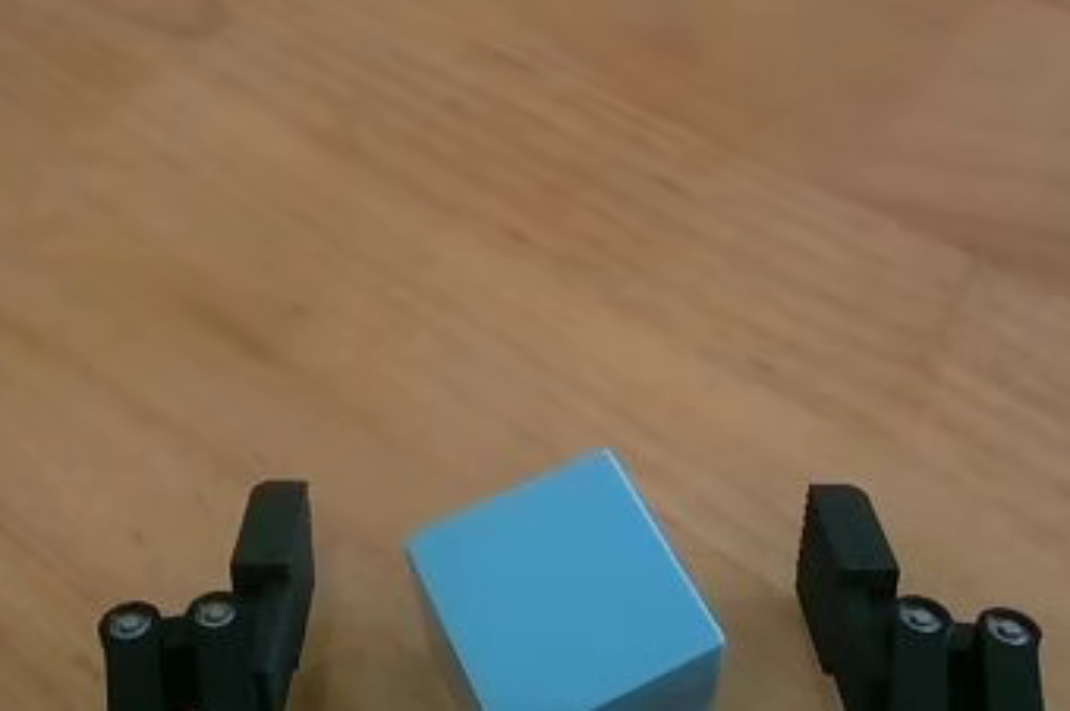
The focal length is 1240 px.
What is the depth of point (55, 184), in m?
0.251
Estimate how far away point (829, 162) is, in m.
0.239
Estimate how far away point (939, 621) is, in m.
0.143
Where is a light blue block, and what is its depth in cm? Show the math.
Location: (590, 643)
Edges: (467, 678), (683, 575)
Apparent size = √((683 - 467)² + (678 - 575)²) = 239 px
True size ≈ 2.9 cm
Distance = focal length · true size / apparent size = 1240 · 2.9 / 239 = 15.0 cm
